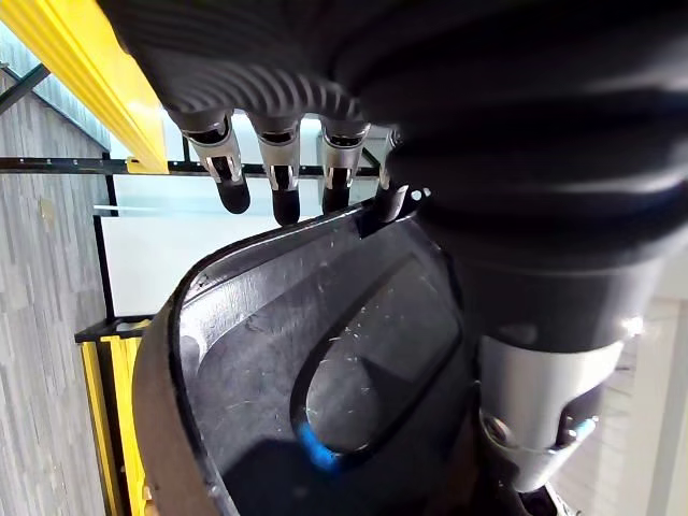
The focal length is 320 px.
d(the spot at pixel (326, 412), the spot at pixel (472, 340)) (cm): 8.9
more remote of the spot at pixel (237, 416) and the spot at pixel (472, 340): spot at pixel (237, 416)
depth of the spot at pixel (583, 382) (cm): 6.1
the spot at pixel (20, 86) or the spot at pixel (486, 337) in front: spot at pixel (486, 337)
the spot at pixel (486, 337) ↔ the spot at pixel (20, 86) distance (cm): 108.2
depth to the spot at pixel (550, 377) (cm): 6.2
